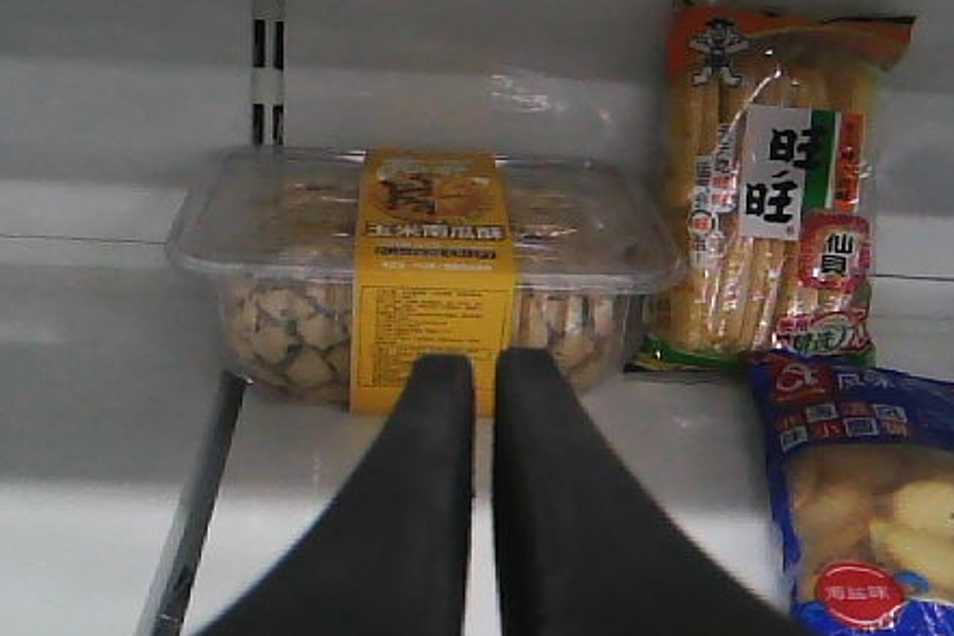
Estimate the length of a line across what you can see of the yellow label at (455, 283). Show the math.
True size: about 7.1 cm
Endpoints: (355, 280), (515, 286)
Size in pixels = sqrt((515 - 355)^2 + (286 - 280)^2) = 160 px
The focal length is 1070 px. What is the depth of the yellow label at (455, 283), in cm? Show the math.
Depth = focal length * true size / size in pixels = 1070 * 7.1 / 160 = 47.5 cm
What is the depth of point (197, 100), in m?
0.605
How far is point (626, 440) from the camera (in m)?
0.509
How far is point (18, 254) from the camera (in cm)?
63.5
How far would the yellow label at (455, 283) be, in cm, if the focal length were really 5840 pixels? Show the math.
Depth = focal length * true size / size in pixels = 5840 * 7.1 / 160 = 259.1 cm
